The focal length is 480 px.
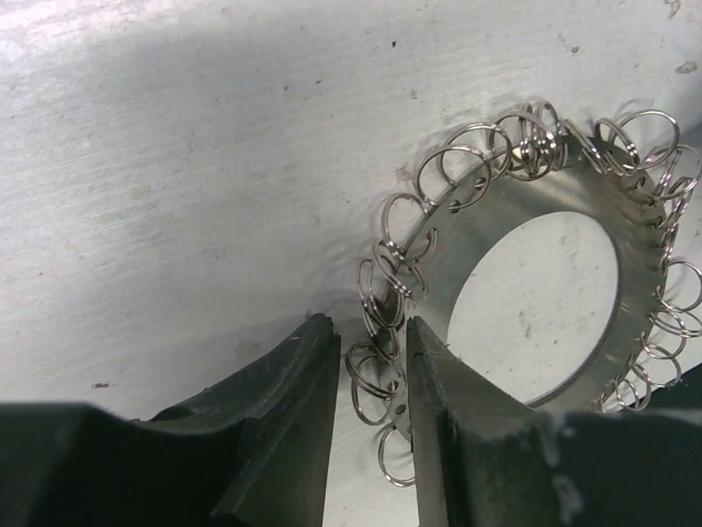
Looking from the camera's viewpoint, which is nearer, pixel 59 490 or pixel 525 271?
pixel 59 490

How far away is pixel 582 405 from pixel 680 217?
0.09 m

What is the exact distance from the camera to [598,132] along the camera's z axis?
0.538 feet

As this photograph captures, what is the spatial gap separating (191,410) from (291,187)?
0.07 metres

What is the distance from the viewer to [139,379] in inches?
5.45

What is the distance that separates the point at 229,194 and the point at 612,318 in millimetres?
170

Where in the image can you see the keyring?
(471,236)

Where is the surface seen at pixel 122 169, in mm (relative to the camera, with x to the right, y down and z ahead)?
(-55, -23, 119)

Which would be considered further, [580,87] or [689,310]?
[689,310]

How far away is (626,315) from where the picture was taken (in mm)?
203

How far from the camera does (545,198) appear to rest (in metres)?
0.17

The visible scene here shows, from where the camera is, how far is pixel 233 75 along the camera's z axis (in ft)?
0.40

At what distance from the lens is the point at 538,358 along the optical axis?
0.19m

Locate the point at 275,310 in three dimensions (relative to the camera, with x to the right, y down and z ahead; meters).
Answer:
(-0.022, 0.014, 0.145)

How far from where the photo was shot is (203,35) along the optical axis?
115 mm

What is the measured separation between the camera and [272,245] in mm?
138

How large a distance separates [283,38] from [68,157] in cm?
5.9

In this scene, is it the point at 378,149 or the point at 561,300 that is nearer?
the point at 378,149
